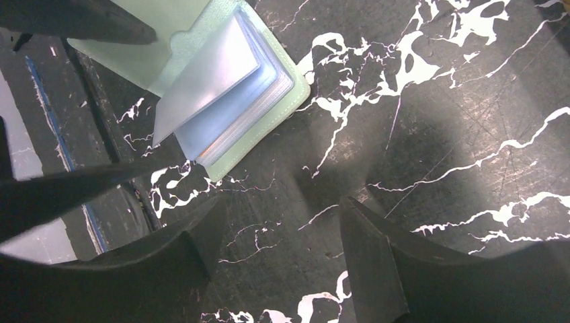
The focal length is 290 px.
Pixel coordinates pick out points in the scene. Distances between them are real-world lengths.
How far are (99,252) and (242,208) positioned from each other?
200mm

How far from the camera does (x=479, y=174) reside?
15.2 centimetres

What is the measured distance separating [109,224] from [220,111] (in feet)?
0.679

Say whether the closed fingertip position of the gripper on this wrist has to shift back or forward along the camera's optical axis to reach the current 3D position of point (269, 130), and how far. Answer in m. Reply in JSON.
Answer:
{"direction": "forward", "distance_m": 0.051}

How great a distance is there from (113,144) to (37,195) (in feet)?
0.668

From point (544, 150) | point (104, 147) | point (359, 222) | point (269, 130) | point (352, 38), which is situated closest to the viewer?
point (359, 222)

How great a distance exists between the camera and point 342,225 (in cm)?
13.9

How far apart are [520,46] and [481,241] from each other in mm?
100

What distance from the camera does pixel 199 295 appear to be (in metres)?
0.104

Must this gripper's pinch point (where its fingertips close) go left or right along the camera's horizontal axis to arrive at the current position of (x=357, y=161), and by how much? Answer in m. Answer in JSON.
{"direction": "right", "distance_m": 0.052}

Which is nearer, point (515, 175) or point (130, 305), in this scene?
point (130, 305)

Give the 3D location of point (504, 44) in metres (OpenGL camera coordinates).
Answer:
(0.107, 0.059, -0.141)

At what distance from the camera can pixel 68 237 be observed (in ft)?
1.112

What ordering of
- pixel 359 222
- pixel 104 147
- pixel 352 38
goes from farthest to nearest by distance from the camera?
1. pixel 104 147
2. pixel 352 38
3. pixel 359 222

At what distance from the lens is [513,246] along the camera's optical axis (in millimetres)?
149

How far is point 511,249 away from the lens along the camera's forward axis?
15.0 cm

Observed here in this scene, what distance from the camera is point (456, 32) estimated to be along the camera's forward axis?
14.9cm

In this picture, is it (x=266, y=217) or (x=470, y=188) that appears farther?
(x=266, y=217)

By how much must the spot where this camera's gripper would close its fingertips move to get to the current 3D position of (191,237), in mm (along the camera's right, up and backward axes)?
(-23, -6, 54)

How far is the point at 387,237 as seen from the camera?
0.088 m

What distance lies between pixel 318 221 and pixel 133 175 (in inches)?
4.56

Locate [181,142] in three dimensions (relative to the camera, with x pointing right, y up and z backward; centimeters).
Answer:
(-7.7, 1.6, -21.4)

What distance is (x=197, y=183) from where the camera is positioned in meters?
0.241

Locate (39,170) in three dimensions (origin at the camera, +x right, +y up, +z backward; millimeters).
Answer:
(-299, -7, -351)

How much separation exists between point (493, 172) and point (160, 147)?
242 millimetres

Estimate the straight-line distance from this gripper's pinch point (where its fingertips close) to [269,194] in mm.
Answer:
62

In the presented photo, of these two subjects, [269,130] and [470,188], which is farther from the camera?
[269,130]
